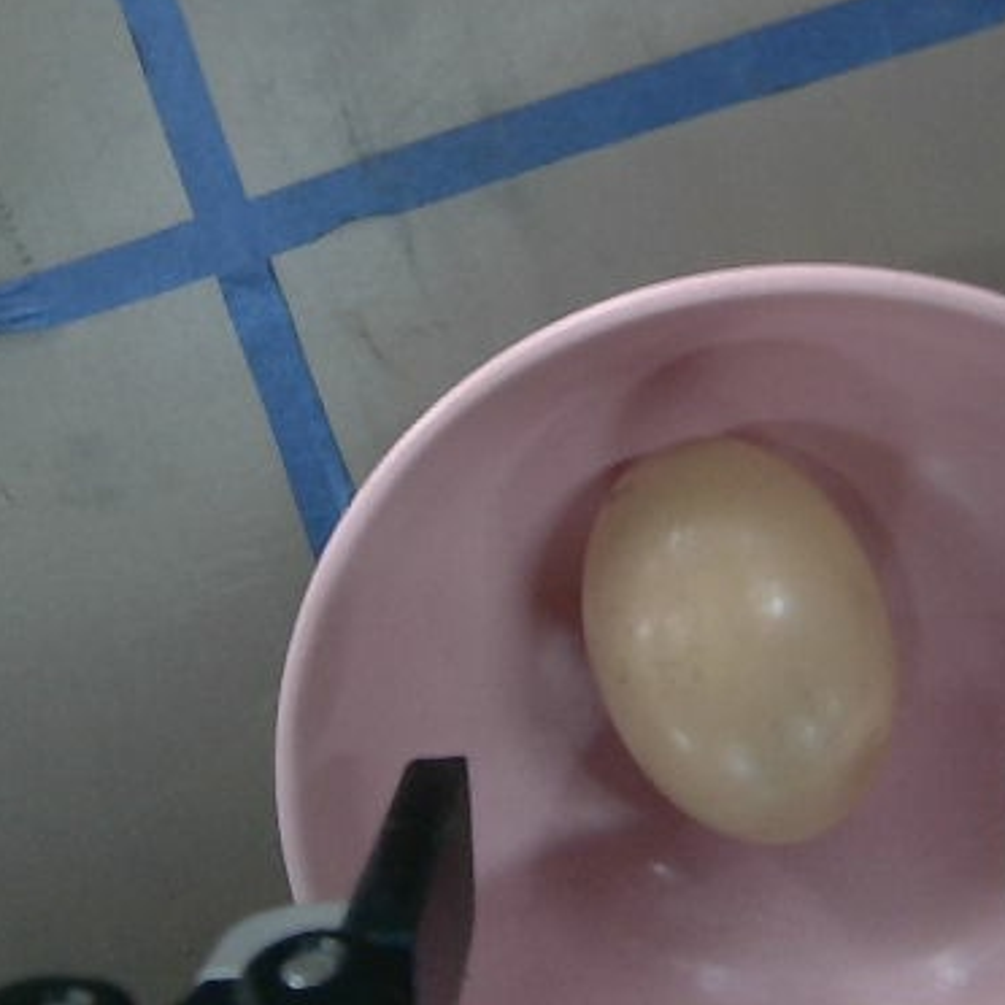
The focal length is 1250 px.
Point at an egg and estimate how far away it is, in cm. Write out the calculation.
Position in the image: (736, 617)
Opposite edges: (676, 450), (804, 835)
Span in pixels = sqrt((804 - 676)^2 + (835 - 450)^2) = 406 px
Physical span ≈ 5.7 cm
Depth = focal length * physical span / span in pixels = 1250 * 5.7 / 406 = 17.5 cm
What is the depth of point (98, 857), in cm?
23.1
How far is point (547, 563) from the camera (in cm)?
19.8
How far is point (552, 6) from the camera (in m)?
0.196
